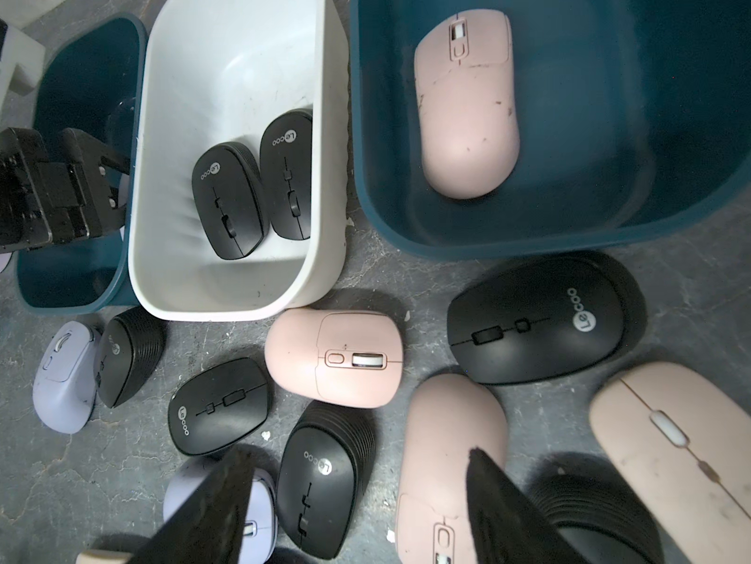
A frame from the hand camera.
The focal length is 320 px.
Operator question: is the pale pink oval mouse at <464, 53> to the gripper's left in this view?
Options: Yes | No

No

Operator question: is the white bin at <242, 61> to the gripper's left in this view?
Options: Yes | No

Yes

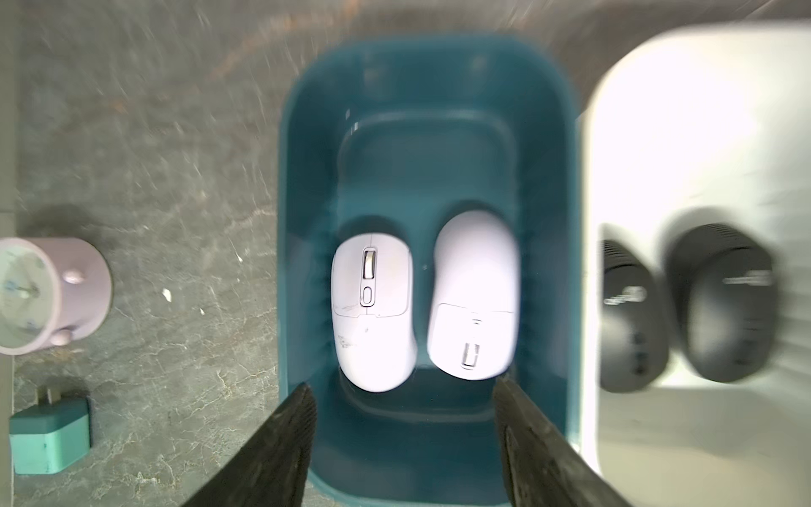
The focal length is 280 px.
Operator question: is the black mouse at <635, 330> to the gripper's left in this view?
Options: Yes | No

No

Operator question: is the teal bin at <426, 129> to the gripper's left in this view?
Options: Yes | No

No

